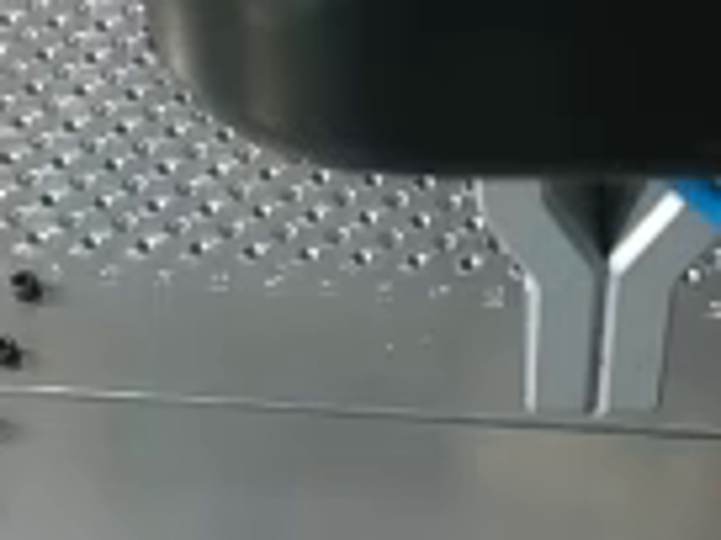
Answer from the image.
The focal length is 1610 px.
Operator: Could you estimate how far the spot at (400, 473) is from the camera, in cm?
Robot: Estimated at 52.7 centimeters.
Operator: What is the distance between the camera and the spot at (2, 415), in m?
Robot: 0.549 meters, roughly.
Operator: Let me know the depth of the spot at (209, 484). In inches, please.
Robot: 20.7 inches.
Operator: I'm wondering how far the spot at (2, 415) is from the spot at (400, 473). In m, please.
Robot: Around 0.136 meters.
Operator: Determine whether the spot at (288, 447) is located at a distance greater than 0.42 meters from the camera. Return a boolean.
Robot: True
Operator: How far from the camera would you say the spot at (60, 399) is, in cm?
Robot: 55.2 centimeters from the camera.
